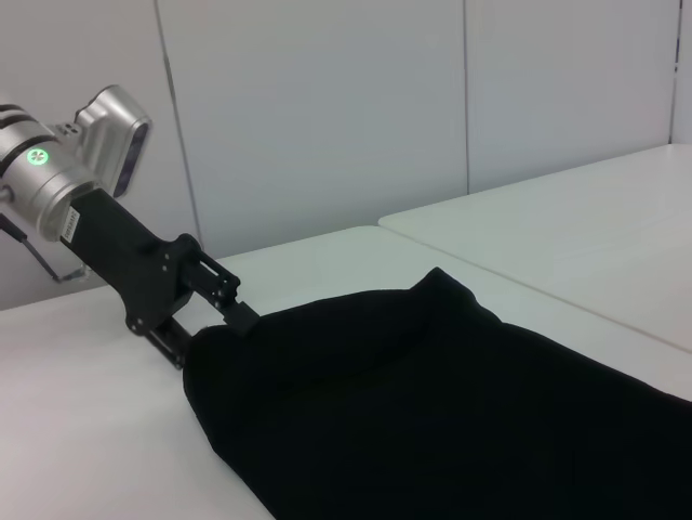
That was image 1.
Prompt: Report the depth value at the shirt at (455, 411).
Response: 41.3 cm.

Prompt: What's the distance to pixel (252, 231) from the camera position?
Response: 84.9 cm.

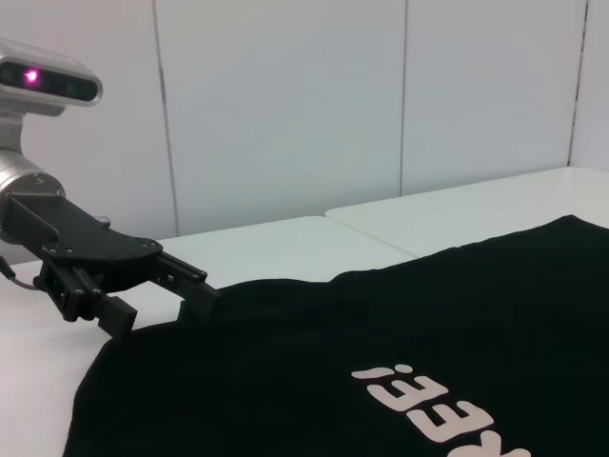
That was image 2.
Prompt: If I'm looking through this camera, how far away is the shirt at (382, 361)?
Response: 45.7 cm.

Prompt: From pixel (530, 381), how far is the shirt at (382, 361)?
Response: 11.0 cm.

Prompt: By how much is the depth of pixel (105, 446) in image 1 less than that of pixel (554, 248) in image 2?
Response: 26.6 cm.

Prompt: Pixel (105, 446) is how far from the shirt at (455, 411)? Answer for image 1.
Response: 23.1 cm.

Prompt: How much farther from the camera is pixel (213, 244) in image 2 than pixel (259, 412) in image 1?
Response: 34.7 cm.

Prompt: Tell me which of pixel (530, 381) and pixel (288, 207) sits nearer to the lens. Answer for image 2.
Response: Pixel (530, 381).

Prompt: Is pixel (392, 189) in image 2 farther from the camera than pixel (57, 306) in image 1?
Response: Yes.

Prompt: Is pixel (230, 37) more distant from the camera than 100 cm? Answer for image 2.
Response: No.

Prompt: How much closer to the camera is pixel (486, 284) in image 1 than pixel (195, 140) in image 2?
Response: 22.6 cm.

